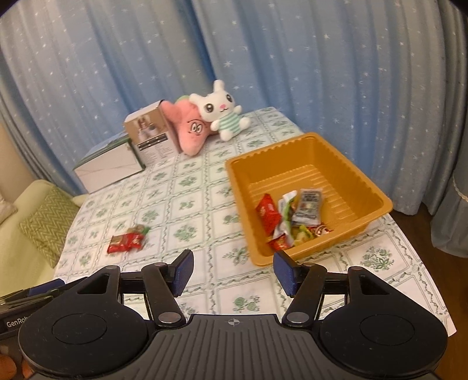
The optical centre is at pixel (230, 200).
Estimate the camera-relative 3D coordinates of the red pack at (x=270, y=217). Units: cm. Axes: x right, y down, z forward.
(6.2, 2.4, 35.7)
